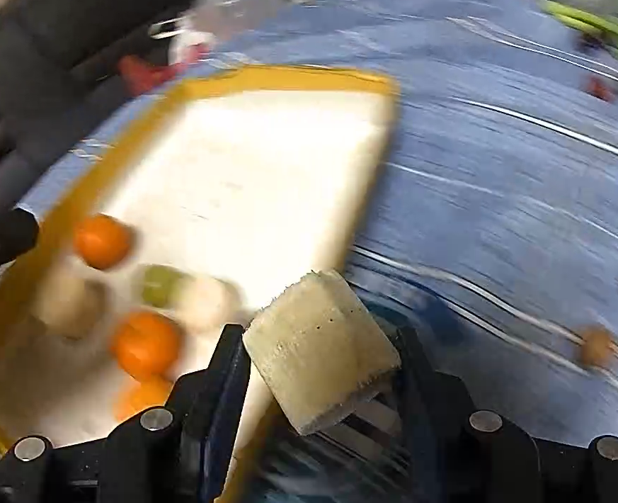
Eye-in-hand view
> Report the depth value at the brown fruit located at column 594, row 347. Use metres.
The camera is 0.159 metres from the brown fruit located at column 594, row 347.
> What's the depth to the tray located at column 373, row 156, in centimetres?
The camera is 22.7 centimetres from the tray located at column 373, row 156.
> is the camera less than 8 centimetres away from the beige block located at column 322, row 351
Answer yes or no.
No
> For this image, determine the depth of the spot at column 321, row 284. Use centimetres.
11.5 centimetres.
